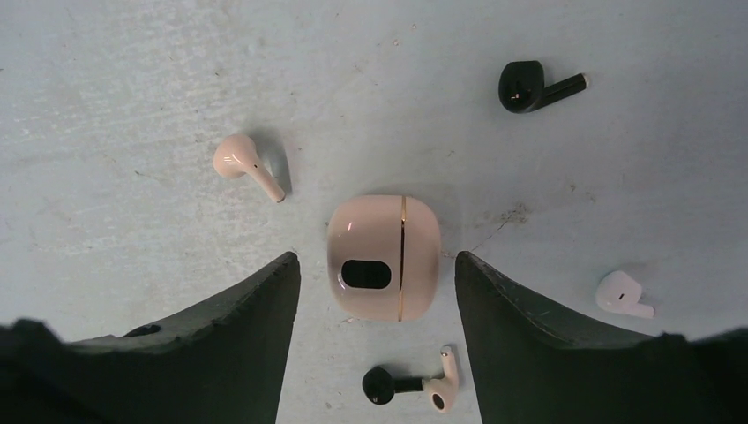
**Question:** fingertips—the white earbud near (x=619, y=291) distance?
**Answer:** 10.5 centimeters

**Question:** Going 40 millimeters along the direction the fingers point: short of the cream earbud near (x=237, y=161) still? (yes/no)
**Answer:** No

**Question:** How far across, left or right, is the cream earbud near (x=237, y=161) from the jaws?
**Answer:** Left by 5.1 centimeters

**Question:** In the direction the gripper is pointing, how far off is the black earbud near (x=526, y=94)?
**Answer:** 3.4 centimeters

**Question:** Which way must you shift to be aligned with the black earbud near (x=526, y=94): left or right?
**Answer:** Right

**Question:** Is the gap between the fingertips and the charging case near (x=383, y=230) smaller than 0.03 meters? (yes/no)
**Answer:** Yes

